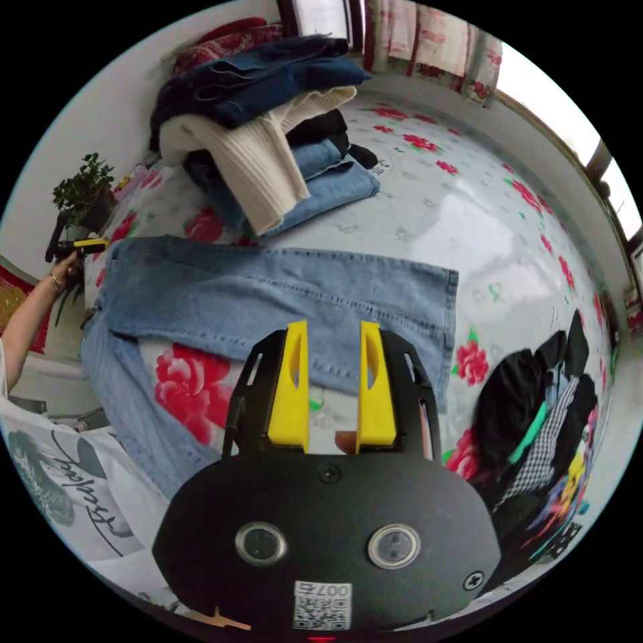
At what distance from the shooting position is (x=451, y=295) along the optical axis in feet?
0.979

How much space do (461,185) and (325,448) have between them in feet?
2.428

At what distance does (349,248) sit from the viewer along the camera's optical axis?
0.333 m

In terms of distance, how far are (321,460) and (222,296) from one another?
326 millimetres

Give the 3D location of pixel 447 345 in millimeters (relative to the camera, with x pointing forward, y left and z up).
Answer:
(282, -215, -28)

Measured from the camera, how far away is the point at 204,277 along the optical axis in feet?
1.031

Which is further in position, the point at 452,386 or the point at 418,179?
the point at 418,179

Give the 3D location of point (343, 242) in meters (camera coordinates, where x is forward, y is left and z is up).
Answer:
(0.337, -0.041, 0.165)

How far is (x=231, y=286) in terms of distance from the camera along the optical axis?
11.91 inches

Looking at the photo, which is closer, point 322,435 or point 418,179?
point 322,435

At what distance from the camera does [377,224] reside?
34.5cm

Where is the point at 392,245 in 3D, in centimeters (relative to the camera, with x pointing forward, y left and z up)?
(33.2, -13.7, 16.2)

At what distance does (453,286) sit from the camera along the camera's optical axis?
294mm

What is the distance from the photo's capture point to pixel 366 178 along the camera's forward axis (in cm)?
33.7

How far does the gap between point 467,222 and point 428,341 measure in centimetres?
33.9

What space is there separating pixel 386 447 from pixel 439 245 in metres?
0.411

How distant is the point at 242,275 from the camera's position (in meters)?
0.311

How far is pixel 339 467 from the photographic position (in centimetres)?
4.5

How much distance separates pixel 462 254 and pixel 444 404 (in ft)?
1.009

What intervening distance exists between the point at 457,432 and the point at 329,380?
9.86 inches
